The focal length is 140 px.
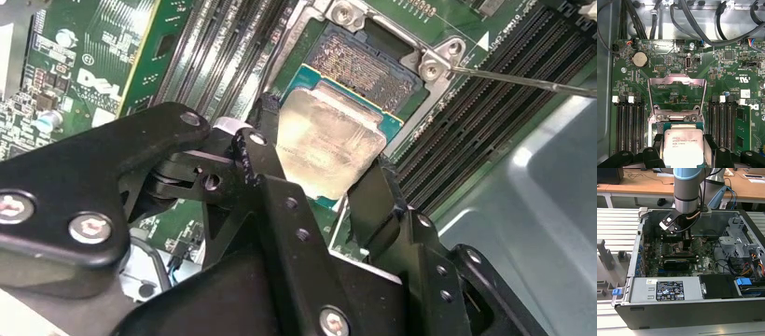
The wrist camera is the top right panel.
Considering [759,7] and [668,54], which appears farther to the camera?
[759,7]

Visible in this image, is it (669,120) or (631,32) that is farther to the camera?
(631,32)

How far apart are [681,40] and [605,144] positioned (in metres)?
0.172

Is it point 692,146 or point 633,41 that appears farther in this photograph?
point 633,41

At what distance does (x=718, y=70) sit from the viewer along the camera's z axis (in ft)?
0.638

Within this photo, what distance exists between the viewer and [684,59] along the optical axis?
194 mm

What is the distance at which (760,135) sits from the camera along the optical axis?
0.190 metres

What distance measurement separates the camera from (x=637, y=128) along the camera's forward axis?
185 millimetres

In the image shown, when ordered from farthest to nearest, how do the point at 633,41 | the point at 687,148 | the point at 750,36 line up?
the point at 750,36 → the point at 633,41 → the point at 687,148

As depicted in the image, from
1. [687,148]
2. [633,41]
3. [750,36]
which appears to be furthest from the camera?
[750,36]

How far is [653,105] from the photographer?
18.0 centimetres

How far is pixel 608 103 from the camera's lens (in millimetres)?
180

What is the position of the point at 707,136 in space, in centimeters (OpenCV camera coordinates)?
(2.7, 5.5, 14.4)

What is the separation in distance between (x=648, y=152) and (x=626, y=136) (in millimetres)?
95

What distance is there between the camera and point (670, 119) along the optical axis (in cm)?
18.1

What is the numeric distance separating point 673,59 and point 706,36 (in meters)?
0.053

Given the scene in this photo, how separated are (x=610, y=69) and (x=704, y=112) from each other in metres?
0.141

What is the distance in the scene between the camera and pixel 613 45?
18.3 centimetres

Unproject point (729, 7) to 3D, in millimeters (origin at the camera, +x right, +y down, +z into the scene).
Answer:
(73, -116, 213)

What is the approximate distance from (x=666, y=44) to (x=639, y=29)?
0.051 metres

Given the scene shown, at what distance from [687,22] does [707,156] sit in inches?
7.14

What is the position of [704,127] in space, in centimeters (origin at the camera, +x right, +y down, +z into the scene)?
(3.2, 5.9, 18.7)

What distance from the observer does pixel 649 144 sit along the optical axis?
0.599 ft
